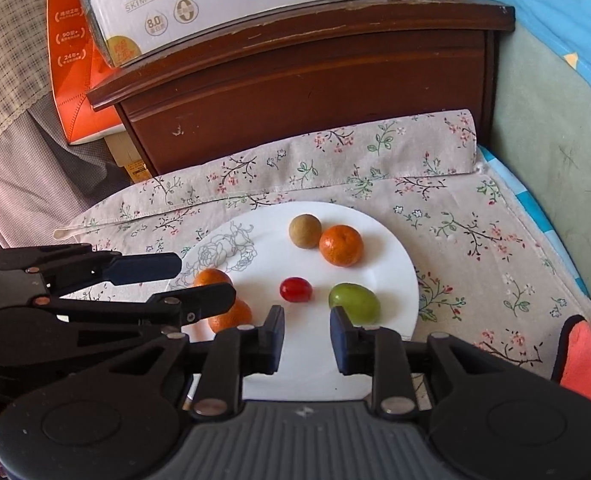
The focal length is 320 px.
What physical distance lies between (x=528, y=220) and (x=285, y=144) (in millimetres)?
262

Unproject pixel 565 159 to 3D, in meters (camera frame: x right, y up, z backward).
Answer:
(0.237, 0.072, -0.198)

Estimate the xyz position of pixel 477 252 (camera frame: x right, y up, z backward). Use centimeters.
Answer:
(15.3, -1.1, -23.7)

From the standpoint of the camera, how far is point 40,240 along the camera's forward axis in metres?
0.495

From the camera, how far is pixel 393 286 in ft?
0.726

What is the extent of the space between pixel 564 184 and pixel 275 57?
0.304 metres

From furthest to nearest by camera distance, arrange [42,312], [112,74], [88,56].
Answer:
[88,56]
[112,74]
[42,312]

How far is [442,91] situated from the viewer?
299 millimetres

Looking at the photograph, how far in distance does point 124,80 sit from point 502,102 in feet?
1.409

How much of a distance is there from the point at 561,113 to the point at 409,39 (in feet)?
0.543

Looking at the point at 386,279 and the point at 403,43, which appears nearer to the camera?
the point at 386,279

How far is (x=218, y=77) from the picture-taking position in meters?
0.298

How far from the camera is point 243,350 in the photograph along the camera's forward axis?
0.304ft

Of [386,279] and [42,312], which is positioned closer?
[42,312]

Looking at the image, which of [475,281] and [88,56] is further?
[88,56]

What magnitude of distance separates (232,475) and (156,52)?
41.2 cm

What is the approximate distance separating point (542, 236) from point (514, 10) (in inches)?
9.22

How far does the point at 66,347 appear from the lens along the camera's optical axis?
84mm

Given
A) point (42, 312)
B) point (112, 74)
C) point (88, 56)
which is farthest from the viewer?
point (88, 56)

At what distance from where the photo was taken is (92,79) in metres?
0.387

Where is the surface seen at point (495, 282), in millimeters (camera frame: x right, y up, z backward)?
(158, -34, -214)

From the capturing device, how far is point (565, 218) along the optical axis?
21.2 centimetres

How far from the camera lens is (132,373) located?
71mm
